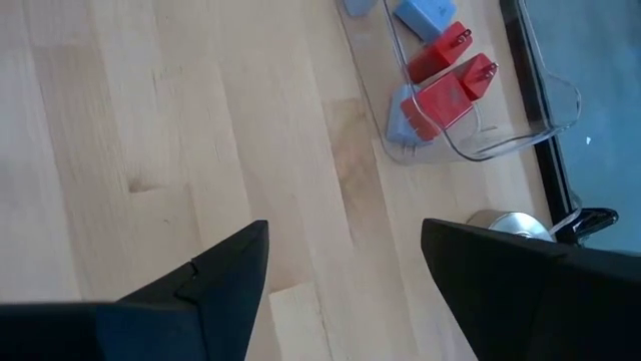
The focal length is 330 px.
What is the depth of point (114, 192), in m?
0.268
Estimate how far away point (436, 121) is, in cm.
31.7
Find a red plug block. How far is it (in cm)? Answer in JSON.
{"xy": [444, 101], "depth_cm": 31.6}
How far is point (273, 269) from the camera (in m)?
0.304
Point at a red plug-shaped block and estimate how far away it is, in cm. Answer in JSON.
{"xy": [439, 55], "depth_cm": 32.7}
